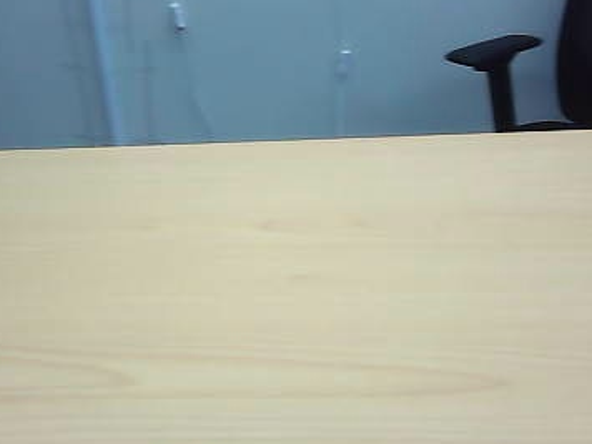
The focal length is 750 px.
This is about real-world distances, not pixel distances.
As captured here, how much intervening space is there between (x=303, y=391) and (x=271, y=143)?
37.9cm

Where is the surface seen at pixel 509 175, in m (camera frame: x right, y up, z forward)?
(0.174, 0.038, 0.624)

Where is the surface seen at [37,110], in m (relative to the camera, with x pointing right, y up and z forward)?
(-0.693, 0.299, 1.994)

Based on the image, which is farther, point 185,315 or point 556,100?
point 556,100

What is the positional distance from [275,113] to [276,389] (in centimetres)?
160.9

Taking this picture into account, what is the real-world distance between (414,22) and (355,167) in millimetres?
1273

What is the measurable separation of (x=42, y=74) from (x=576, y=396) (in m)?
1.826

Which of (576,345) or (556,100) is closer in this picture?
(576,345)

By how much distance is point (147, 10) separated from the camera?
1862 millimetres

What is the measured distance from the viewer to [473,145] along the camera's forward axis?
0.690 meters

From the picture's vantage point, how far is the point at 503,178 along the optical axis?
24.32 inches

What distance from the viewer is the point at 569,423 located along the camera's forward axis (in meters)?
0.357

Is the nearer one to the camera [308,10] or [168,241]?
[168,241]

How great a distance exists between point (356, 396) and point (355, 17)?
5.155 ft

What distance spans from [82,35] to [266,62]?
18.76 inches

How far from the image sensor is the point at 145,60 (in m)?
1.920

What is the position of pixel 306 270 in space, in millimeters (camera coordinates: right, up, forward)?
(7, -32, 497)

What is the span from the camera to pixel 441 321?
43.6cm

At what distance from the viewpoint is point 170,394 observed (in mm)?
388

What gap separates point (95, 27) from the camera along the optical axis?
1882mm

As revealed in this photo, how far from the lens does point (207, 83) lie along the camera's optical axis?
193.5 cm

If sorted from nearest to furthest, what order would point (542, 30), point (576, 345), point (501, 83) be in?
point (576, 345), point (501, 83), point (542, 30)

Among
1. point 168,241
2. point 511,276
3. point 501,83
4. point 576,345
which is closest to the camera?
point 576,345
